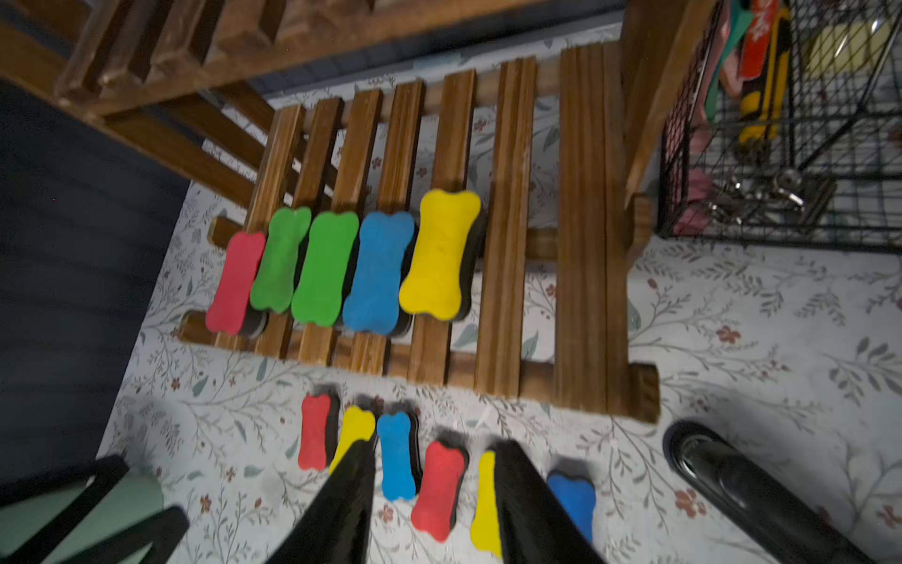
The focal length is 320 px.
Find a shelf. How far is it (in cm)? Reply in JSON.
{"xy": [586, 243], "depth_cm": 17.3}
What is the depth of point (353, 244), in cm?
20.5
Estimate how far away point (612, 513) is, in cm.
25.5
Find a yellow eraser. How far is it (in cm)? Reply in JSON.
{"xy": [440, 254], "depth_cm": 17.9}
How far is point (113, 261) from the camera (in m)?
0.52
